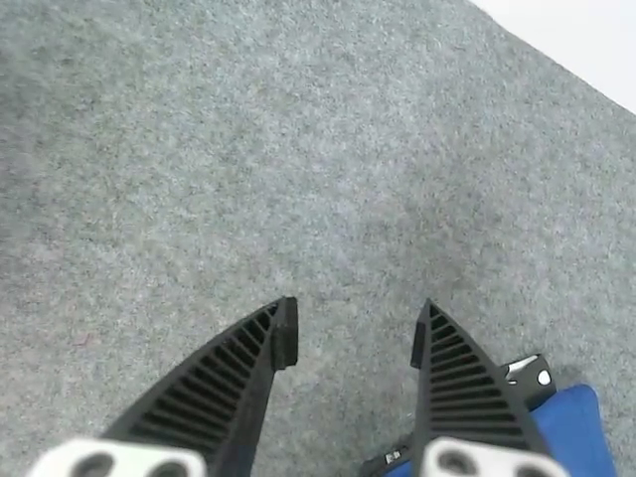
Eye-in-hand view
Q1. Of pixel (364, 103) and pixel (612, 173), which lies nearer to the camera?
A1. pixel (364, 103)

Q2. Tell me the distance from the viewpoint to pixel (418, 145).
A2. about 33.9 centimeters

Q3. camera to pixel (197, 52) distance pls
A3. about 30.1 centimeters

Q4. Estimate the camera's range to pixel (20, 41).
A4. about 27.3 centimeters

